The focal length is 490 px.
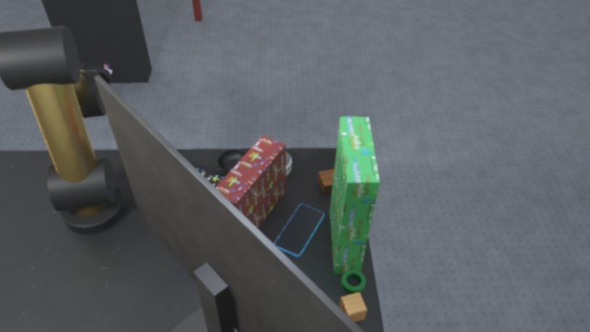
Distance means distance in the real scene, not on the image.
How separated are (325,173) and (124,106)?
64.1 cm

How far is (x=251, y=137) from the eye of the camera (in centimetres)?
230.5

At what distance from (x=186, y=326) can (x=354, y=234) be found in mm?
383

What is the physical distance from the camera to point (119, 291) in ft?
3.428

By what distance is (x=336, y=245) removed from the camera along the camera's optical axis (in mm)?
1034

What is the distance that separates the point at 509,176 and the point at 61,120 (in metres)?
1.848

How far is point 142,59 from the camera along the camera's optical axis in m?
2.471

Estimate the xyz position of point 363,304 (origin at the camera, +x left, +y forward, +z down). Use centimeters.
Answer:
(-13.8, 99.1, 27.9)

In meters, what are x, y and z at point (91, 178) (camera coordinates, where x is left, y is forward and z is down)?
(0.443, 1.072, 0.026)

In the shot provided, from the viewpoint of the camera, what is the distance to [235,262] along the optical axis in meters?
0.663

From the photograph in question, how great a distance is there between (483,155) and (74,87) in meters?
1.803

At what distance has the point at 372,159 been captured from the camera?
0.906m

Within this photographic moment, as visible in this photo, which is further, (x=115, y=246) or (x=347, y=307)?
(x=115, y=246)

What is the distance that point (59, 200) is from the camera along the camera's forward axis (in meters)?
1.068

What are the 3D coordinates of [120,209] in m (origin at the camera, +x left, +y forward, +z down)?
(0.413, 1.165, 0.104)

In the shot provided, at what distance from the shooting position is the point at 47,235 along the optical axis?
1.139 metres

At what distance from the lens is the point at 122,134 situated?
31.08 inches

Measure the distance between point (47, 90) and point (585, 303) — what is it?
71.65 inches

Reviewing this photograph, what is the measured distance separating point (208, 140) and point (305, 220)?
1.217 metres
